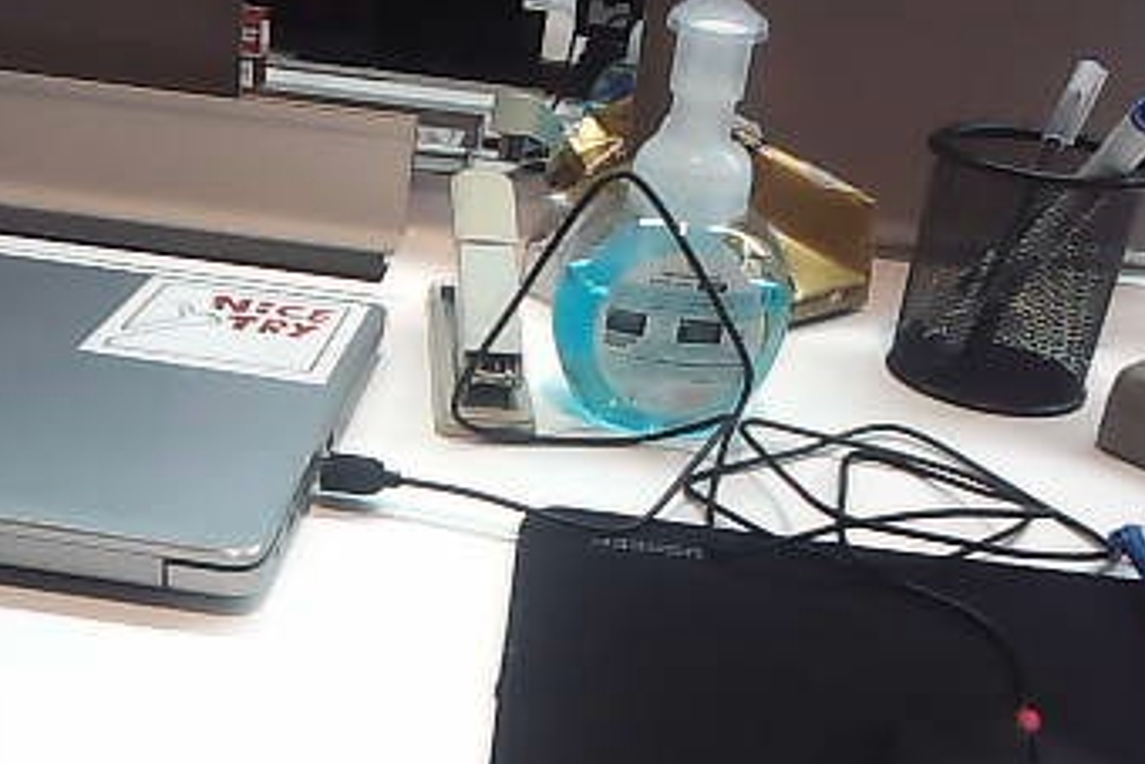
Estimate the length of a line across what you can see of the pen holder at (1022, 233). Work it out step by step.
Physical size: about 8.0 cm
Edges: (917, 251), (1112, 292)
Size in the image = sqrt((1112 - 917)^2 + (292 - 251)^2) = 199 px
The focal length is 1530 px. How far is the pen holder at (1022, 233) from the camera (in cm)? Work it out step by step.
Distance from the camera = focal length * physical size / size in the image = 1530 * 8.0 / 199 = 61.5 cm
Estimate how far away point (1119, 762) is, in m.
0.414
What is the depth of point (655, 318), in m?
0.563
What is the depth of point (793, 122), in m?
0.785
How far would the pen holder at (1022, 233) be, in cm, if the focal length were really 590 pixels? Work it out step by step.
Distance from the camera = focal length * physical size / size in the image = 590 * 8.0 / 199 = 23.7 cm
